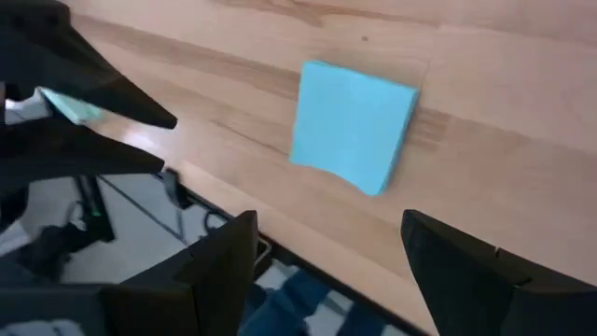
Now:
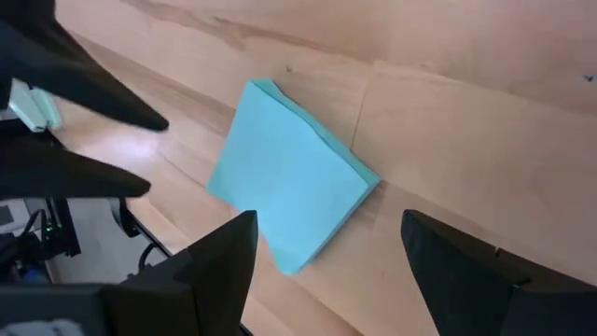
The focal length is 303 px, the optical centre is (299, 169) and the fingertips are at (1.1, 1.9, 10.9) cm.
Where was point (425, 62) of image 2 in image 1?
[486, 21]
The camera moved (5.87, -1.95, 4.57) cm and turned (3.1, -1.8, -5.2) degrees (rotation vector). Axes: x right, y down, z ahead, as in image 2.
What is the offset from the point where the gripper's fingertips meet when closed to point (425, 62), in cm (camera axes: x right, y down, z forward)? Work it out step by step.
Match in image 1: (486, 21)
Lens distortion: small
Corrected for the turn = (486, 21) rotated by (-3.1, 1.8, 5.2) degrees = (507, 56)
Disparity in x = 507 − 425 = 82 px
Pixels from centre = 507 − 299 = 208 px
Depth = (focal length × move right − pixels from centre × move ahead) / disparity = (303 × 5.87 − 208 × 4.57) / 82 = (1778.61 − 950.56) / 82 = 828.05 / 82 = 10.1 cm
Right of the camera = (x − centre x) × depth / focal length = (425 − 299) × 10.1 / 303 = 4.2 cm
Down from the camera = (y − centre y) × depth / focal length = (62 − 169) × 10.1 / 303 = -3.6 cm
Offset = (right, down, depth) − fingertips = (4.2, -3.6, 10.1) − (1.1, 1.9, 10.9) = (3.1, -5.5, -0.8) cm
Between the fingers? no
